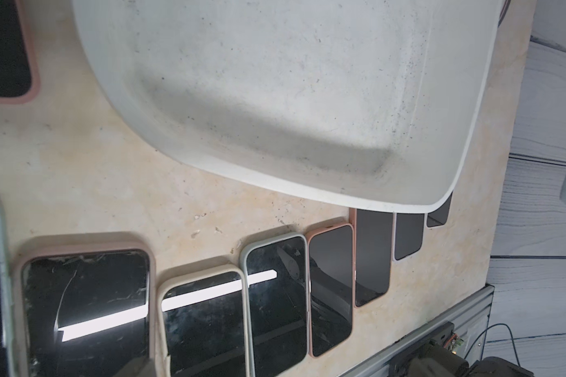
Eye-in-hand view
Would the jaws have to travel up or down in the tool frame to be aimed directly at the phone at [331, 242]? down
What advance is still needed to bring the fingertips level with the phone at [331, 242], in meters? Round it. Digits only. 0.20
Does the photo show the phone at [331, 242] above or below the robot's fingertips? above
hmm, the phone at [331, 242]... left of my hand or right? right
